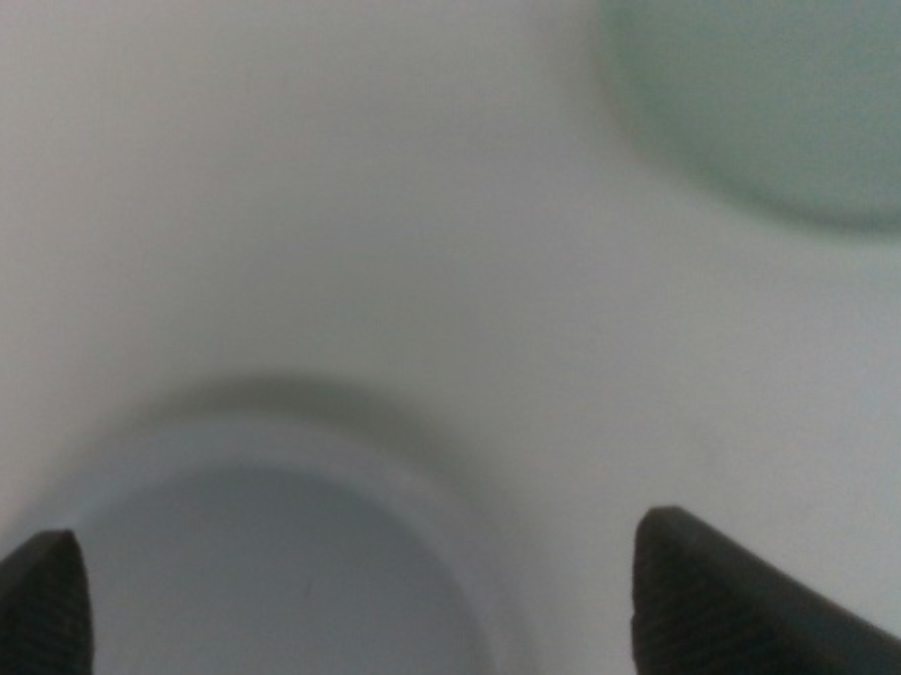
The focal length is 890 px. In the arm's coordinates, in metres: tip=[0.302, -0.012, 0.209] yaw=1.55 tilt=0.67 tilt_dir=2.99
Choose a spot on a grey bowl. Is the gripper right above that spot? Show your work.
Grey bowl: pixel (283, 581)
Going straight down, the gripper lands at: (307, 616)
Offset right in the image ≈ -0.007 m
Offset up in the image ≈ 0.011 m
Image right, in the arm's axes = (cos(yaw), sin(yaw)) = (cos(1.55), sin(1.55)) = (0.021, 1.000)
Image up, in the arm's axes = (-sin(yaw), cos(yaw)) = (-1.000, 0.021)
Move = offset right * image right + offset up * image up = -0.007 * (0.021, 1.000) + 0.011 * (-1.000, 0.021) = (-0.011, -0.007) m
New position = tip + move = (0.302, -0.012) + (-0.011, -0.007) = (0.291, -0.019) m
Distance to move = sqrt((-0.011)^2 + (-0.007)^2) = 0.013 m
Lined up (within 0.02 m)? 0.013 < 0.02, so yes
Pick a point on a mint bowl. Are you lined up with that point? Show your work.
Mint bowl: pixel (795, 99)
Going straight down, the gripper lands at: (307, 616)
Offset right in the image ≈ 0.199 m
Offset up in the image ≈ 0.193 m
Image right, in the arm's axes = (cos(yaw), sin(yaw)) = (cos(1.55), sin(1.55)) = (0.021, 1.000)
Image up, in the arm's axes = (-sin(yaw), cos(yaw)) = (-1.000, 0.021)
Move = offset right * image right + offset up * image up = 0.199 * (0.021, 1.000) + 0.193 * (-1.000, 0.021) = (-0.189, 0.203) m
New position = tip + move = (0.302, -0.012) + (-0.189, 0.203) = (0.113, 0.191) m
Distance to move = sqrt((-0.189)^2 + 0.203^2) = 0.277 m
Lined up (within 0.02 m)? 0.277 >= 0.02, so no
